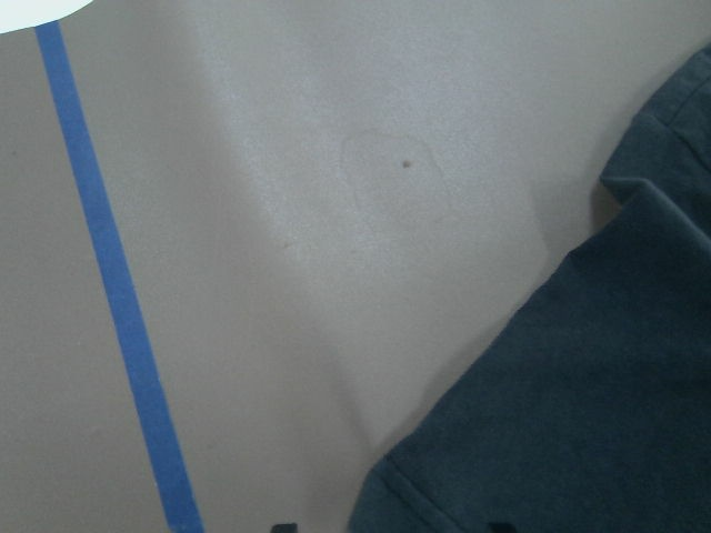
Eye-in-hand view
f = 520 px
(1) Tell me the distance from the camera to the sleeve hem at pixel (x=383, y=500).
Solution: 0.170 m
(2) Tell me the distance from the camera to point (x=442, y=415).
Solution: 0.180 m
(3) Tell me the distance from the camera to point (x=187, y=420).
Solution: 0.175 m
(4) Tell me the distance from the camera to point (x=653, y=131).
Solution: 0.220 m
(5) Tell me the distance from the camera to point (x=481, y=511).
Solution: 0.173 m
(6) Tell me the distance from the camera to point (x=550, y=30).
Solution: 0.243 m
